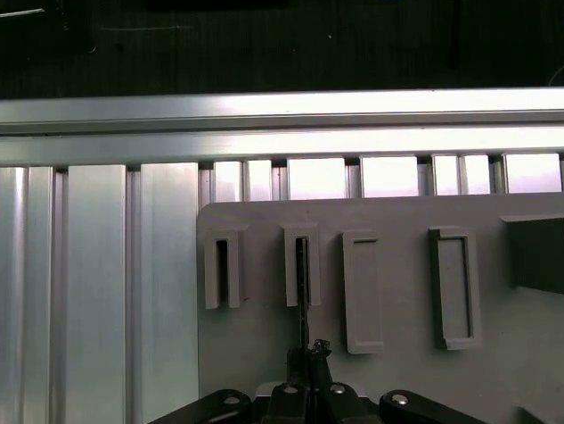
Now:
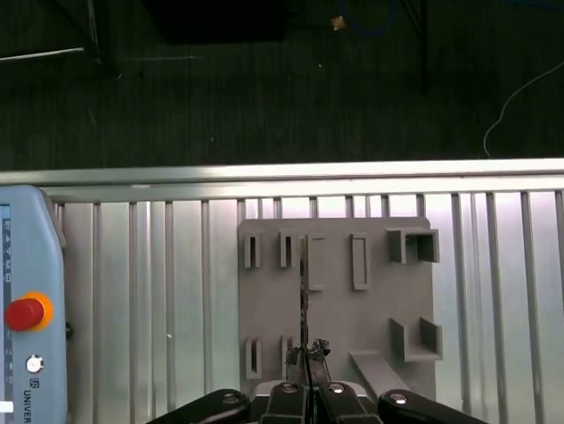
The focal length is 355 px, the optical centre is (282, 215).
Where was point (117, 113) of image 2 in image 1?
[90, 93]
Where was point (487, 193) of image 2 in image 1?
out of view
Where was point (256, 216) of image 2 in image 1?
[235, 197]
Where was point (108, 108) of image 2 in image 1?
[80, 87]
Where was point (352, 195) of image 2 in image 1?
[431, 155]
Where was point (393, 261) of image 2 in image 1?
[520, 287]
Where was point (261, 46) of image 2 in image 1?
[261, 14]
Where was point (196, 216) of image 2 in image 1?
[115, 197]
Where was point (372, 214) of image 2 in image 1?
[472, 190]
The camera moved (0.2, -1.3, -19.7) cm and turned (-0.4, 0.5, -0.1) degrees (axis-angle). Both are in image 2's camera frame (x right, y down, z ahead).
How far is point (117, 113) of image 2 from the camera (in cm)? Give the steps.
In image 1: (90, 93)
Lens distortion: small
Without the rotation = (90, 93) rotated by (0.4, -0.5, 0.1) degrees = (86, 89)
Shift in x = 86 - 117 = -31 px
Pixels from centre = 86 - 282 = -196 px
Depth = (focal length * move right - pixels from centre * move ahead) / shift = (355 * 0.2 - (-196) * (-19.7)) / (-31) = (71 - 3861.2) / (-31) = -3790.2 / (-31) = 122.3 cm
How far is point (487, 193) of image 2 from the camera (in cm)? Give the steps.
In image 1: out of view, so can't triangulate
Depth ≈ 39.4 cm
